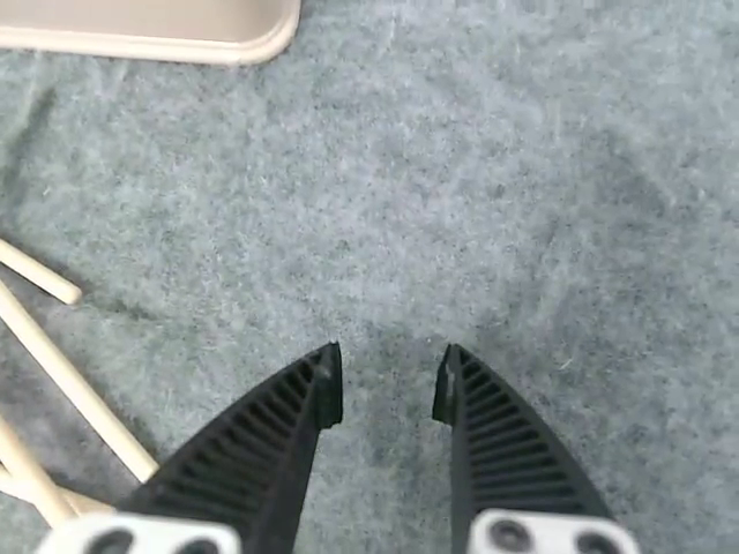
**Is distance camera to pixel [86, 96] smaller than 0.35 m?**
Yes

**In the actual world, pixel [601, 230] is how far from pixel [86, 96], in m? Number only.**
0.174

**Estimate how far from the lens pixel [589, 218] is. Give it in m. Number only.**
0.164

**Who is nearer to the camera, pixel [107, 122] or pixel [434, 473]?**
pixel [434, 473]

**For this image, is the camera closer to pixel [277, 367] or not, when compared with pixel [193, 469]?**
No

